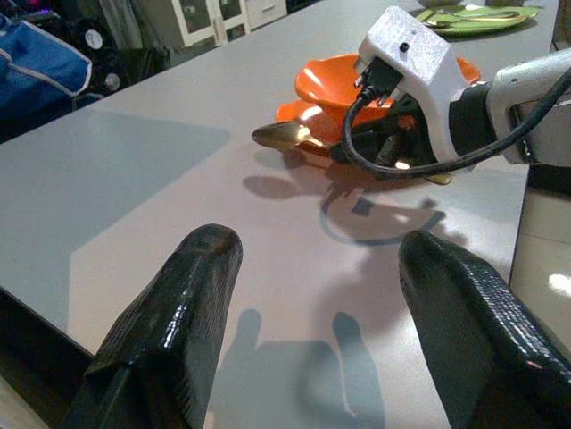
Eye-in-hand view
How much distance lies between the surface at (476,317) and the surface at (265,391), point to point?
Answer:
150 mm
I'd like the distance from the camera to the surface at (476,317).
Answer:
63 mm
Report the depth value at the surface at (45,320).
Answer:
248 mm
How far is the surface at (214,215) away from the surface at (45,320)?
Answer:
142 mm
The surface at (214,215) is how far from the camera?
Answer:
316 mm
Let me know whether the surface at (136,256) is farther from the camera than 500 mm.
Answer:
No
What's the depth to the surface at (5,88)?
Answer:
619 mm
How far apart are the surface at (5,88) and the surface at (315,230) in real space, point to point?
Answer:
649 mm
